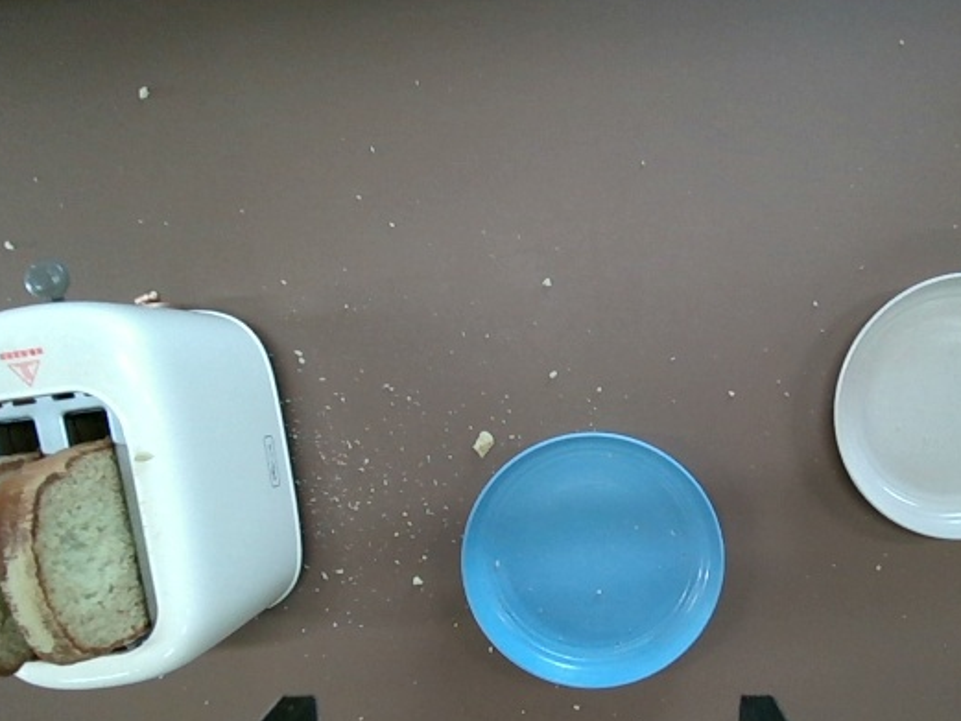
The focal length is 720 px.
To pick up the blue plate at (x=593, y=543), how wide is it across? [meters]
Just about 0.197 meters.
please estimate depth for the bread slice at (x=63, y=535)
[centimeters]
It's 35.2 centimeters away.
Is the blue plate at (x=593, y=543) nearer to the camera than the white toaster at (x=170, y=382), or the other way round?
Should be the white toaster.
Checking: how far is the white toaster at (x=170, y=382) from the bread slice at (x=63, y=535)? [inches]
They're about 3.9 inches apart.
